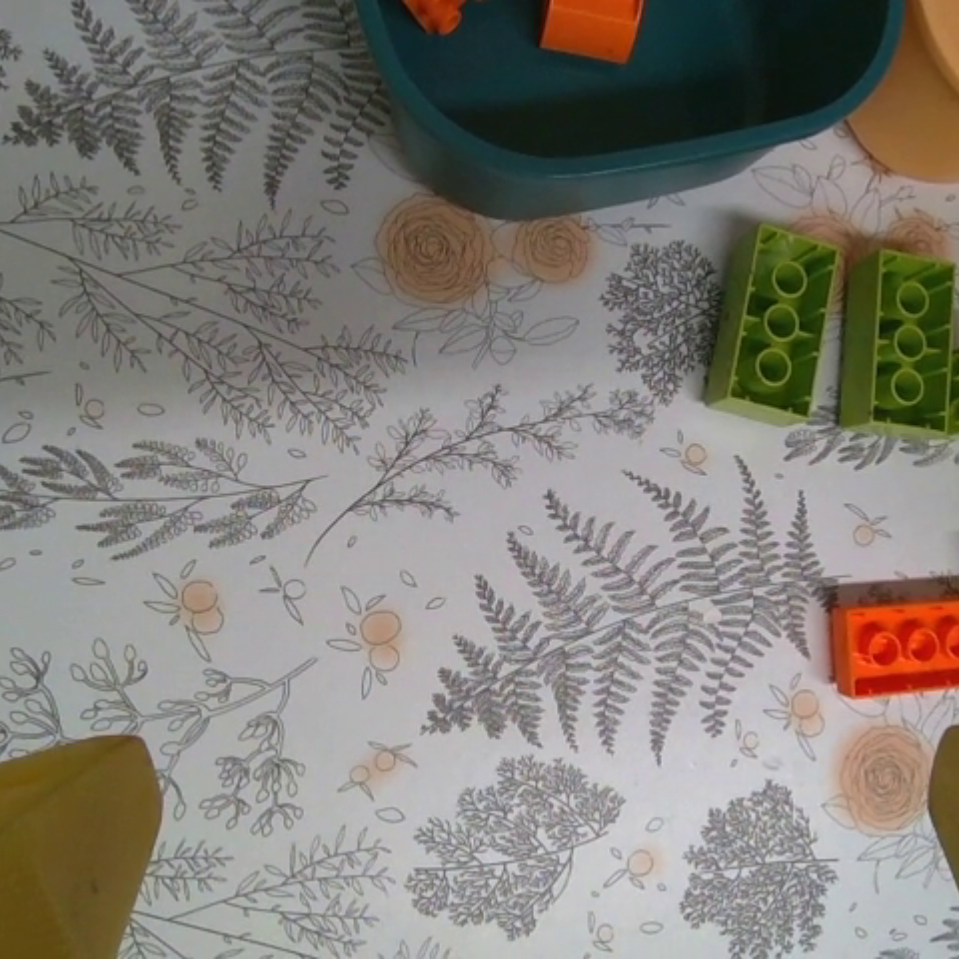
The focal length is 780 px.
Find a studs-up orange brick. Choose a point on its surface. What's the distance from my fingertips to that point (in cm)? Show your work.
Where the fingertips would meet: pixel (543, 765), depth ≈ 9.4 cm
Studs-up orange brick: pixel (918, 644), depth ≈ 28.5 cm
Forward = object depth - fingertip depth = 28.5 - 9.4 = 19.1 cm
Right of the fingertips ≈ 14.2 cm
Down from the fingertips ≈ 2.6 cm
Total distance = sqrt(forward^2 + right^2 + down^2) = sqrt(19.1^2 + 14.2^2 + 2.6^2) = 23.9 cm
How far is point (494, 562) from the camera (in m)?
0.265
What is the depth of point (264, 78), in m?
0.260
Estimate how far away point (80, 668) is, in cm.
23.8
